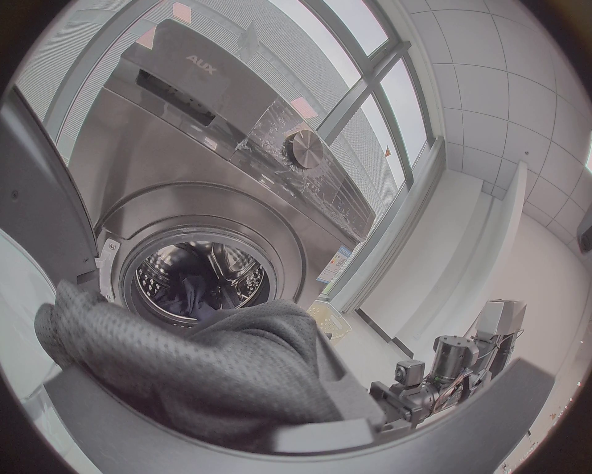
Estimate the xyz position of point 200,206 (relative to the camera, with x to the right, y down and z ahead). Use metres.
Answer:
(-0.136, -0.043, 0.205)

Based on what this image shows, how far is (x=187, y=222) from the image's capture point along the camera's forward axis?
206 mm

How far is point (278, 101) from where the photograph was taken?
18.1 centimetres

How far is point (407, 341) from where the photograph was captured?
1776 millimetres

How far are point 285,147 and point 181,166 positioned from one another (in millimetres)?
143

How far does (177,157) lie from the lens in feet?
0.512

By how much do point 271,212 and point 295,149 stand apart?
4.22 inches

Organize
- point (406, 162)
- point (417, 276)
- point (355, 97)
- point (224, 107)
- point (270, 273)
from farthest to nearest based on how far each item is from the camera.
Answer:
point (417, 276) > point (406, 162) > point (355, 97) > point (270, 273) > point (224, 107)

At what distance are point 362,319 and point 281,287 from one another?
7.736 ft

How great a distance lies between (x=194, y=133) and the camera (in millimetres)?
152

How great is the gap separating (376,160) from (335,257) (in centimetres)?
147.9

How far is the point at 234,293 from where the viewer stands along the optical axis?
0.563m

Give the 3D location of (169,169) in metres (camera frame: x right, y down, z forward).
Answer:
(-0.157, -0.084, 0.158)

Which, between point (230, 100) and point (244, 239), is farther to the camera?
point (244, 239)

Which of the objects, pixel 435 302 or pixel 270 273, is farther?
pixel 435 302

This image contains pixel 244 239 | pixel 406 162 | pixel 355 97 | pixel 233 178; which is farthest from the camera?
pixel 406 162

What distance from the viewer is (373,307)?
213.5cm

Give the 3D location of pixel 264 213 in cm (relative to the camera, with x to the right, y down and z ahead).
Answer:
(-5.2, -3.8, 25.9)

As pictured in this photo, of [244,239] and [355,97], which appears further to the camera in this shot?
[355,97]

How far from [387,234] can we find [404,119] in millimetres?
1377

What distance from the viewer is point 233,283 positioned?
2.087 feet

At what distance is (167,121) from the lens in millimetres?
130

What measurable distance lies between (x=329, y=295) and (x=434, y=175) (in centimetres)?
231.3
